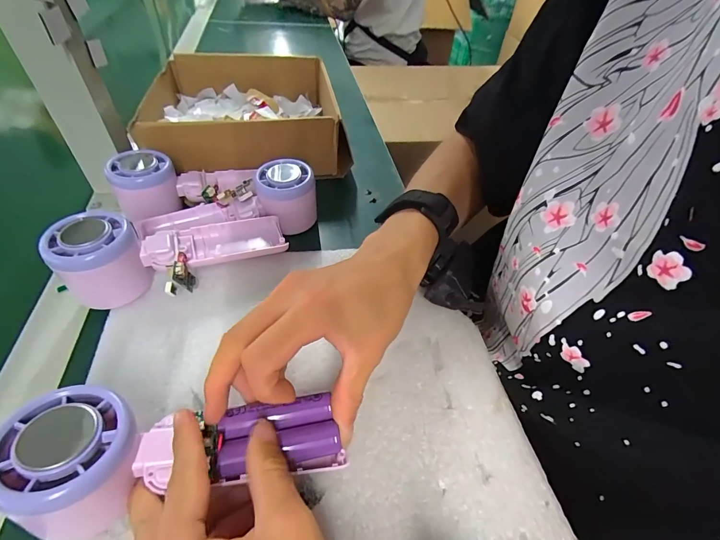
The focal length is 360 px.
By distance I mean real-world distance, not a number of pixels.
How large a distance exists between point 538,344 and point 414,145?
1.721 ft

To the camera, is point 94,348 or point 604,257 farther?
point 94,348

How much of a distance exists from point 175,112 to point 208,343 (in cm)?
33.0

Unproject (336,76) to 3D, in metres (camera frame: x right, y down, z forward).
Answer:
(-0.044, -0.364, 0.675)

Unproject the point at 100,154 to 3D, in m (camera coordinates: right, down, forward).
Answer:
(-0.261, -0.116, 0.361)

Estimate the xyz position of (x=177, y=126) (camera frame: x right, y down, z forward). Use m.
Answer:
(-0.177, -0.139, 0.348)

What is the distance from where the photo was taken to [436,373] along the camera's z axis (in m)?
0.258

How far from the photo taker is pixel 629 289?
0.592 ft

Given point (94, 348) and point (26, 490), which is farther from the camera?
point (94, 348)

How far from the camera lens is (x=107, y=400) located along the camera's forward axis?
183mm

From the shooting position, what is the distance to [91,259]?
243 millimetres

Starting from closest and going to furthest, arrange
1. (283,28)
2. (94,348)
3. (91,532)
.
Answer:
(91,532), (94,348), (283,28)

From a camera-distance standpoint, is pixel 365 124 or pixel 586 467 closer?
pixel 586 467

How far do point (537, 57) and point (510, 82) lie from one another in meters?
0.024

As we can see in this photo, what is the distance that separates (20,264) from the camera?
636 mm

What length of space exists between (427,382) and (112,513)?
0.641 feet

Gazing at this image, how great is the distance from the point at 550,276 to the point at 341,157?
27.2 cm

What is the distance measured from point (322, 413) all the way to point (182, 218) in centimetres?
23.4

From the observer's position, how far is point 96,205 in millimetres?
374

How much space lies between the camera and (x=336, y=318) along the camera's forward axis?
0.635 feet

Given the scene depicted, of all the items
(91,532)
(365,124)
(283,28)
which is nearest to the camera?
(91,532)

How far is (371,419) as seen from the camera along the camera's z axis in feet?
0.777

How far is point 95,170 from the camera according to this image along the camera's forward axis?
36.9 cm
